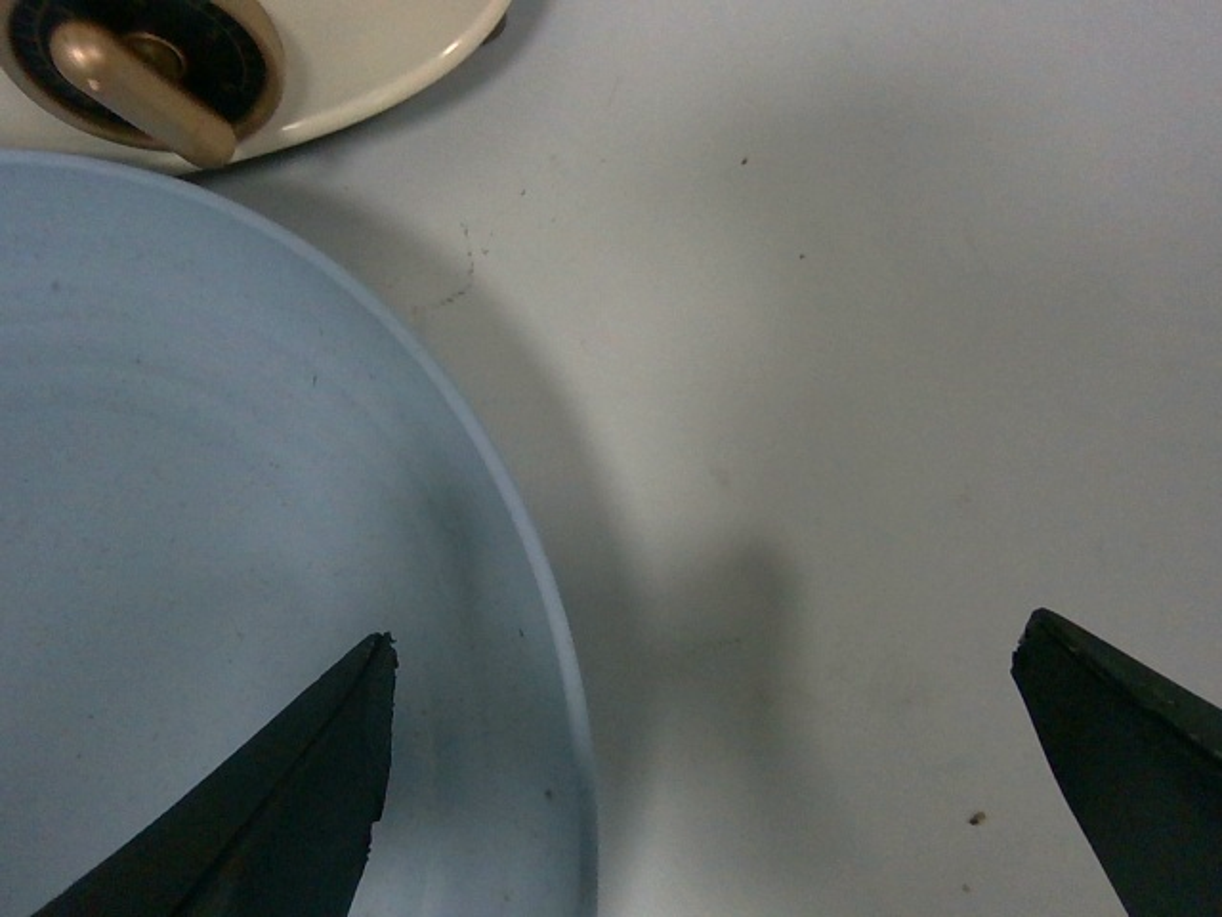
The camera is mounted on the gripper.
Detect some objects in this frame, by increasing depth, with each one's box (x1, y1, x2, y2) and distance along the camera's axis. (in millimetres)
1. cream pot lid: [0, 0, 508, 172]; 111 mm
2. light blue plate: [0, 153, 596, 917]; 137 mm

